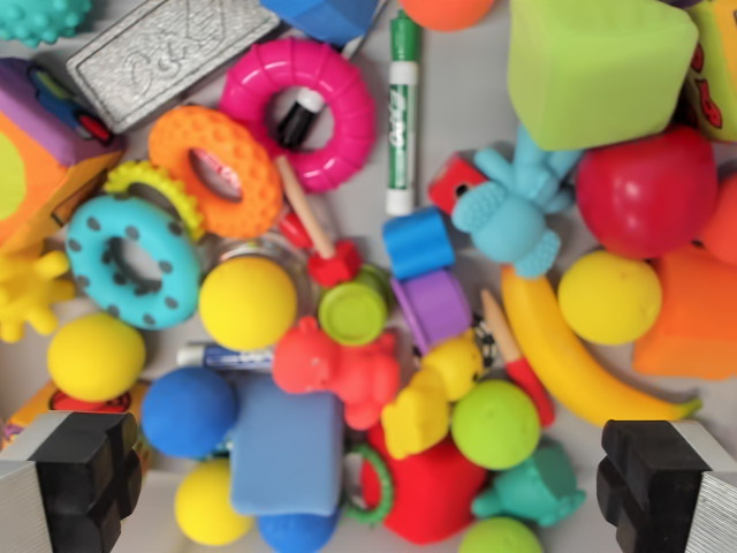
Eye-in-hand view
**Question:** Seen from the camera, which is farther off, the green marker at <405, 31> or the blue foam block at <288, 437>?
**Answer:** That's the blue foam block.

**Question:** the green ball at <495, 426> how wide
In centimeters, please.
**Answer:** I'd estimate 6.0 cm.

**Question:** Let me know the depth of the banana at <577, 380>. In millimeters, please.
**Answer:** About 399 mm.

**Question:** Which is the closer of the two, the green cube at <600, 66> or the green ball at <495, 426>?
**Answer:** The nearer one is the green cube.

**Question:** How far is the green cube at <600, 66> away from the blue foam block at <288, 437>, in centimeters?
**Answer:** Straight line: 30.2 cm.

